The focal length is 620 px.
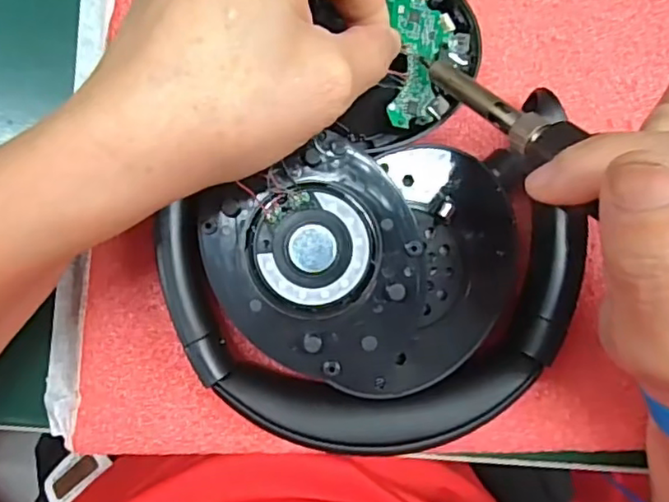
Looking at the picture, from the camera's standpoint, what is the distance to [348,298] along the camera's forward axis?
0.208 meters

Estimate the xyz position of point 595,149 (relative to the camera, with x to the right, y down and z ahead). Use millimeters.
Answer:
(65, -26, 155)

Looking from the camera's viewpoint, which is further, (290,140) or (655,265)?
(290,140)

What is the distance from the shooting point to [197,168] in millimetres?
163

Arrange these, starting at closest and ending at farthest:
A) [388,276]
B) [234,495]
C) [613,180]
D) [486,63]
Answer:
[613,180]
[388,276]
[486,63]
[234,495]

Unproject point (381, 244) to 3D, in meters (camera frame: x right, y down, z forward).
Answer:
(0.015, -0.003, 0.209)

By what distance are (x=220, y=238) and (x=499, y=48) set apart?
140mm

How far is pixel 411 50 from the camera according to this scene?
0.748ft

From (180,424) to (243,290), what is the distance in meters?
0.062

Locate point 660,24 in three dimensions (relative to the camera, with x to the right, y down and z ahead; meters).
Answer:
(0.139, -0.098, 0.262)

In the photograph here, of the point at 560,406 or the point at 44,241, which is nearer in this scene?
the point at 44,241

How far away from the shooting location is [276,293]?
0.674ft

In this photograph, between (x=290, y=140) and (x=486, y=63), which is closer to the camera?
(x=290, y=140)

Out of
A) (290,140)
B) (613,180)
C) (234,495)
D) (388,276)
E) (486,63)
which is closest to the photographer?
(613,180)

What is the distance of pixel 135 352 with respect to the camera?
0.229m

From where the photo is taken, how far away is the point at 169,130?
6.09 inches

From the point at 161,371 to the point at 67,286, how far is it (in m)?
0.048

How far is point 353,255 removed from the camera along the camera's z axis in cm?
20.7

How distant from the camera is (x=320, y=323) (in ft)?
0.681

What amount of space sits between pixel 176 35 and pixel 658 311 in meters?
0.134

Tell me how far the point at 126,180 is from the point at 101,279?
0.080 m

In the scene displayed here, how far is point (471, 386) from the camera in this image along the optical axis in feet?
0.742

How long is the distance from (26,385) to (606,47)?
0.876 feet
